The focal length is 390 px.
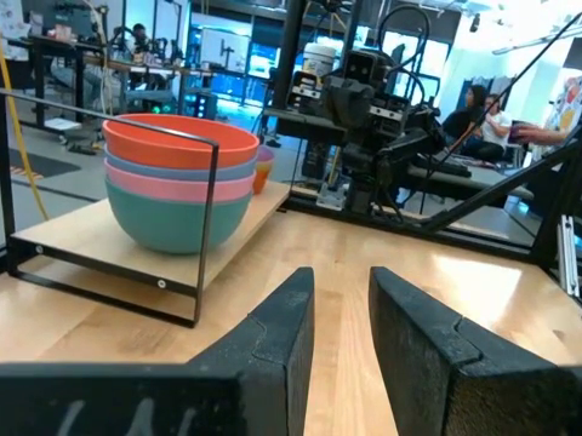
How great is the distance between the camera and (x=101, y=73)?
12.472 feet

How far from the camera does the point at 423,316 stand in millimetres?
74

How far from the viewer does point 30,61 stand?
12.406 ft

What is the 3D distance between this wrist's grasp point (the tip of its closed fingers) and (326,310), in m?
0.343

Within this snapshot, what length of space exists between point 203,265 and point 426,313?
1.043ft

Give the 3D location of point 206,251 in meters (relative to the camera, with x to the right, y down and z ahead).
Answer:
(-0.079, 0.032, 0.374)

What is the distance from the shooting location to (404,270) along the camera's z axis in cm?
58.8

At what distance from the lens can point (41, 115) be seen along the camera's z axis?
382.7cm

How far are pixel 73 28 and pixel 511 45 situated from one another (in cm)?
427.1

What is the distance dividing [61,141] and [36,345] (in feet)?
13.416

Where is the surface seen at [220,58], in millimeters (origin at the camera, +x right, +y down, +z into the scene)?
(-770, -1742, 4332)

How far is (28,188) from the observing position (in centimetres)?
266.7

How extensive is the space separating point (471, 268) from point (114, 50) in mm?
4105

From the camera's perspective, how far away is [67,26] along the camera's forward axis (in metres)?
3.634

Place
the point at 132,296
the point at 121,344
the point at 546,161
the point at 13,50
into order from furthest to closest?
the point at 13,50, the point at 546,161, the point at 132,296, the point at 121,344

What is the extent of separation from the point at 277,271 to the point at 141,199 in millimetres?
208

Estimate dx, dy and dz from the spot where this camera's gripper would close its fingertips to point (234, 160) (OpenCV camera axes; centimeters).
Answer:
(-6.9, -7.5, 27.1)

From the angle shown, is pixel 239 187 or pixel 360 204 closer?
pixel 239 187

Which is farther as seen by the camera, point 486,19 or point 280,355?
point 486,19

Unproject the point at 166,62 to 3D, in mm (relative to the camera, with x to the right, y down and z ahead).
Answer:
(-1339, -1684, 4305)

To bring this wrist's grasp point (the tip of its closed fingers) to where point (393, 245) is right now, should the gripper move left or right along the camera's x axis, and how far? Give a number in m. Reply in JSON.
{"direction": "right", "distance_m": 0.166}

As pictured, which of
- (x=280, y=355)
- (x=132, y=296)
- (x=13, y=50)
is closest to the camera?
(x=280, y=355)

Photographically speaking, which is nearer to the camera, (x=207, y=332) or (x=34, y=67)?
(x=207, y=332)

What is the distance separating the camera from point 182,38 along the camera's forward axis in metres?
4.282

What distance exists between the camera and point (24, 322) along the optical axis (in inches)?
13.57

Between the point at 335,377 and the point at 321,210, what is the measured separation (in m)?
0.457

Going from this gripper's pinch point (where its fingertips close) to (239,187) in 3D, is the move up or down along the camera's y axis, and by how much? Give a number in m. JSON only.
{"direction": "up", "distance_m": 0.051}
